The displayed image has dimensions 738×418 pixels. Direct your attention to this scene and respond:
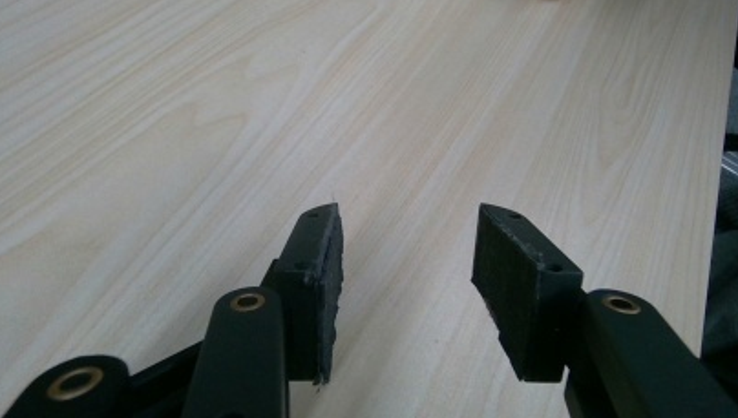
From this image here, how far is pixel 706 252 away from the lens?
0.672ft

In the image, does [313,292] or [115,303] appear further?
[115,303]

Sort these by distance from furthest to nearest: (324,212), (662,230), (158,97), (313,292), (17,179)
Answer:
(662,230) → (158,97) → (17,179) → (324,212) → (313,292)

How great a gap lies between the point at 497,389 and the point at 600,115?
0.177 metres

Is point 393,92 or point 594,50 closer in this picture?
point 393,92

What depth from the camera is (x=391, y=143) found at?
19.7 cm

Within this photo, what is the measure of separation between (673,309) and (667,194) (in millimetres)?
69

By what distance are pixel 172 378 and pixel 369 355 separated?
0.096m

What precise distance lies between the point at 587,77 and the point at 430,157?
135 mm

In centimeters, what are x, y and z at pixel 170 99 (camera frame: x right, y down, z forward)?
(-9.2, -5.1, 18.3)

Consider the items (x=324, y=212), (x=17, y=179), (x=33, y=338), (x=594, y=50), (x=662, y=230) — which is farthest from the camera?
(x=594, y=50)

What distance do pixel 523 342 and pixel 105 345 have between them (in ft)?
0.445

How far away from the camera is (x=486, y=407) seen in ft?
0.489

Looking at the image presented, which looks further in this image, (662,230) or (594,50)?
(594,50)

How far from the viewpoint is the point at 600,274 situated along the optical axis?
186 mm

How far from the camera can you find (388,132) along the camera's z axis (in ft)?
0.655

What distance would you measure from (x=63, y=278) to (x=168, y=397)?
4.36 inches

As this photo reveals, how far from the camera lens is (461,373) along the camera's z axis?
0.153m

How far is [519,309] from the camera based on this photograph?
7.9 cm

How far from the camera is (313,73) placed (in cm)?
20.7

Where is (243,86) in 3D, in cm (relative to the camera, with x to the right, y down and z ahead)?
(-6.1, -6.0, 19.5)

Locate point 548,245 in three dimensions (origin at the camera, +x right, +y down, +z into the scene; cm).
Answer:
(3.7, 0.8, 8.1)

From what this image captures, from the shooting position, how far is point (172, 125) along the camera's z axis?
0.178 m
